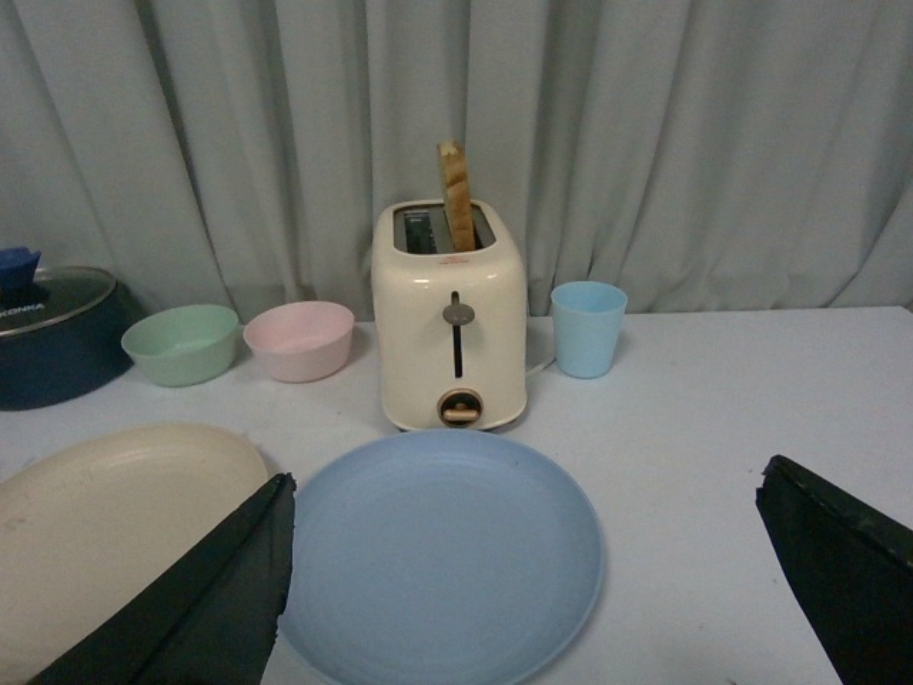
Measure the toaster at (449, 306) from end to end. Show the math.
True span ≈ 17.9 cm
Edge pixels: (449, 230), (449, 425)
Span in the image = 425 − 230 = 195 px
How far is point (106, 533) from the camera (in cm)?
42.6
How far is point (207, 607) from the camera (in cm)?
7.1
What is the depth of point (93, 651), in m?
0.062
